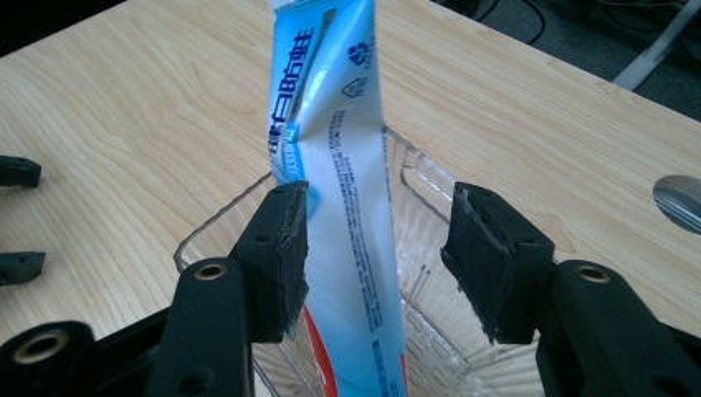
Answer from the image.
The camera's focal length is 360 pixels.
Prompt: what is distance of pixel (334, 311) to the camera
Response: 127mm

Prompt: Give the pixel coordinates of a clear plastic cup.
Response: clear plastic cup not found

Prompt: is there a tube here
Write 1 for yes and 0 for no.
Response: 1

